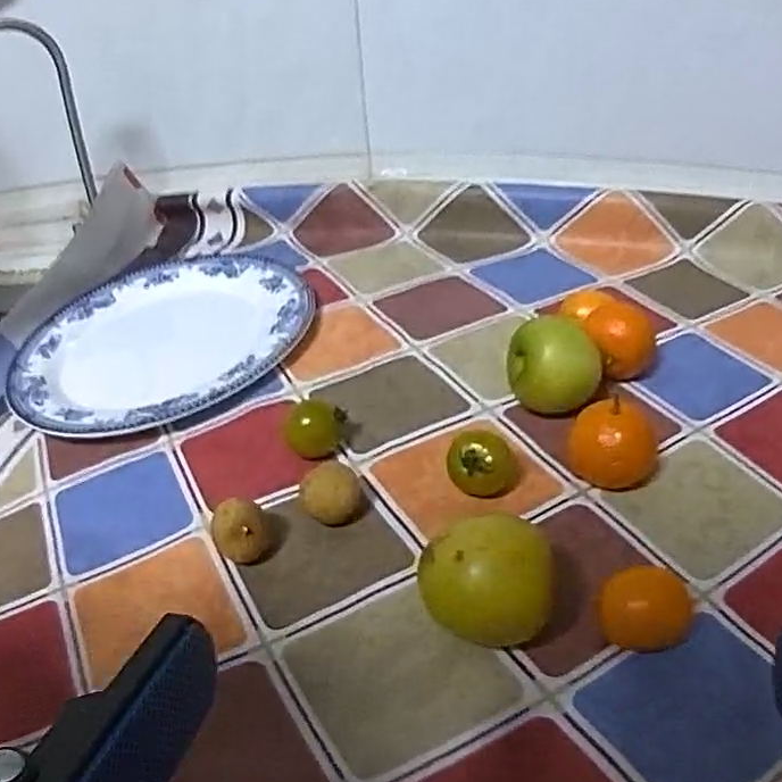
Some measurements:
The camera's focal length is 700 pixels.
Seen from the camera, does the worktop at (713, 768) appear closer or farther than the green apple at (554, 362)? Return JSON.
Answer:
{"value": "closer"}
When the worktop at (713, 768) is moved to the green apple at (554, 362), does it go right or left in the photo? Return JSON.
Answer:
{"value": "left"}
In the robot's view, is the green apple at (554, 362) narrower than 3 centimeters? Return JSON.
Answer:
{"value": false}
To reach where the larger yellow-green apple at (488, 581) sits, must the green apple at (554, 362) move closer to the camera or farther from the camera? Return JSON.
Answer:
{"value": "closer"}
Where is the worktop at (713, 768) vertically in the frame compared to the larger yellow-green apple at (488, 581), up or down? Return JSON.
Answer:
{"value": "down"}
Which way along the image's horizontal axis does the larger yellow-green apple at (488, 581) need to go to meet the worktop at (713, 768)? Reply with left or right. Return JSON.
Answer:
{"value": "right"}
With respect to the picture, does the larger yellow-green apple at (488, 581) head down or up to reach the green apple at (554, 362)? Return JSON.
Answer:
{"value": "up"}
